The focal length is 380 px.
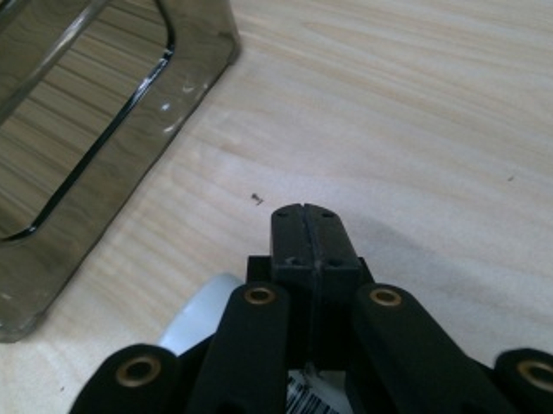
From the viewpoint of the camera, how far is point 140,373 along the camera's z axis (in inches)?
2.25

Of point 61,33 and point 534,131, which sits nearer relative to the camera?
point 61,33

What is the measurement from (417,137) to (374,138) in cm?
1.5

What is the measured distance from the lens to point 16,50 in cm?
8.2

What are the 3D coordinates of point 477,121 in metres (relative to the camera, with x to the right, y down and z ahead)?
(0.073, -0.031, 0.138)

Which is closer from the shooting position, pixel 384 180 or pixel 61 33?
pixel 61 33

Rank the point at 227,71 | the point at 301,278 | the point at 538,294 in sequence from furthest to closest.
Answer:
the point at 227,71, the point at 538,294, the point at 301,278

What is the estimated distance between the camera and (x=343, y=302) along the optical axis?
0.076 meters

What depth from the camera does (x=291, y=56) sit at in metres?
0.160

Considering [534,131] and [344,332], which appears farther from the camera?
[534,131]

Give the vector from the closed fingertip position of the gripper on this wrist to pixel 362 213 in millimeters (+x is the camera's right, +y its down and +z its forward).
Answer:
(25, -4, 19)

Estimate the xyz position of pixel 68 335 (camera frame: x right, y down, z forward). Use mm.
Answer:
(-74, 46, 130)

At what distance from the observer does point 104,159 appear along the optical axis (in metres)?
0.121

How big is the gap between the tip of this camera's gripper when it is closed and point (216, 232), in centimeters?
3.6

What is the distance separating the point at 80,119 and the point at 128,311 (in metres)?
0.088

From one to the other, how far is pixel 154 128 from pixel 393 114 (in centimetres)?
8.9

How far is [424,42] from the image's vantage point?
15.3 centimetres

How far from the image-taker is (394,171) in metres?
0.135

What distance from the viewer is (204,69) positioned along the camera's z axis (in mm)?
146

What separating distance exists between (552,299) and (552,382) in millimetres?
73

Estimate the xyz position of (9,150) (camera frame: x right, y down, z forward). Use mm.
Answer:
(-117, -25, 160)

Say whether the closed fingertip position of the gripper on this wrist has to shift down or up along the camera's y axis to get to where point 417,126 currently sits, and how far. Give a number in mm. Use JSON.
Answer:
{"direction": "up", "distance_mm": 36}

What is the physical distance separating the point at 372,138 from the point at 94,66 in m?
0.131

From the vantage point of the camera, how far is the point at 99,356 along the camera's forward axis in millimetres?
126

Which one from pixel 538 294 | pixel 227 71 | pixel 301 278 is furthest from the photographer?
pixel 227 71

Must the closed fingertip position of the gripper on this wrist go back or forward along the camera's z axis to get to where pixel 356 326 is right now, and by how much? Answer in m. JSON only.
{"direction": "back", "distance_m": 0.044}

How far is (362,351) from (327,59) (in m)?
0.124
